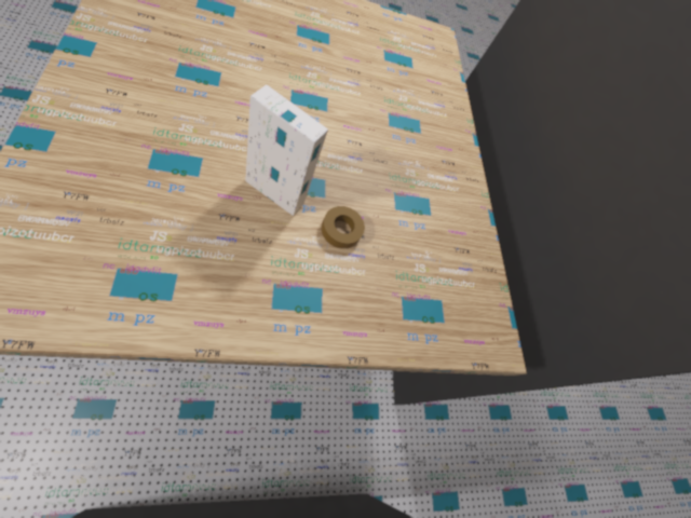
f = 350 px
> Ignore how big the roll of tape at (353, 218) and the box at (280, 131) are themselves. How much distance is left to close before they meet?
About 4 cm
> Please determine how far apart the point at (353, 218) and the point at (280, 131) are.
About 18 cm
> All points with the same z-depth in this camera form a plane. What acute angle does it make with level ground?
About 30°
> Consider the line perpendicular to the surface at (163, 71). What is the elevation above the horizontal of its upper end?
About 90°
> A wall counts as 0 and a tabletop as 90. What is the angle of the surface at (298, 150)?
About 0°
